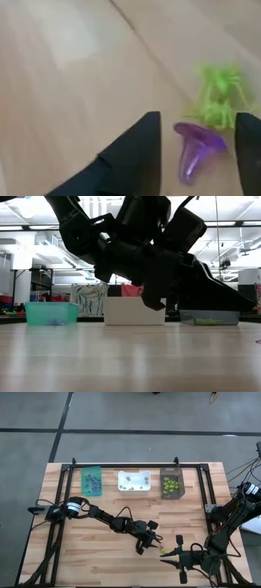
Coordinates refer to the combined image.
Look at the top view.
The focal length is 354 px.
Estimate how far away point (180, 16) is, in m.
0.218
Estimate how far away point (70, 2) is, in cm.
25.0
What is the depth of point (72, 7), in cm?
24.6
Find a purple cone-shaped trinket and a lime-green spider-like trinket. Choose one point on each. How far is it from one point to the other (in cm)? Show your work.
Purple cone-shaped trinket: pixel (195, 149), depth ≈ 14.9 cm
Lime-green spider-like trinket: pixel (221, 91), depth ≈ 16.0 cm
Offset across the image ≈ 2.7 cm
Depth offset = 16.0 − 14.9 = 1.1 cm
Total distance = √(offset across the image² + depth offset²) = √(2.7² + 1.1²) = 2.9 cm
